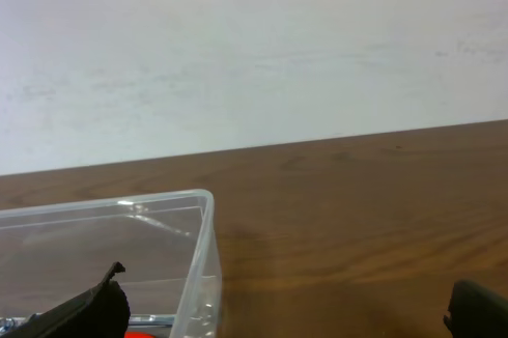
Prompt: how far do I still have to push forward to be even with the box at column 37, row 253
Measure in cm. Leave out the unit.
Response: 19.5

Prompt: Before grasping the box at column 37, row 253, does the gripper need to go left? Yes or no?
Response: Yes

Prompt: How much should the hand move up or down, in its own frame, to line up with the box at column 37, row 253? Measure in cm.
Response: down 12.5

